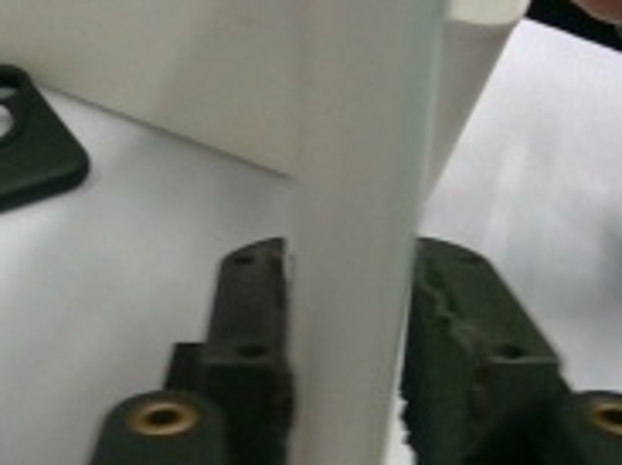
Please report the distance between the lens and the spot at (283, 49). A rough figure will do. 27 cm
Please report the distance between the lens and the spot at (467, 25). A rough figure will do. 25 cm
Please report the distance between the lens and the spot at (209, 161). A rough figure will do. 31 cm
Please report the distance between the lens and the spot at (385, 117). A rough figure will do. 7 cm
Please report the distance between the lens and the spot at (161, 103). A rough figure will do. 31 cm
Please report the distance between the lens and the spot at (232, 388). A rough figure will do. 8 cm
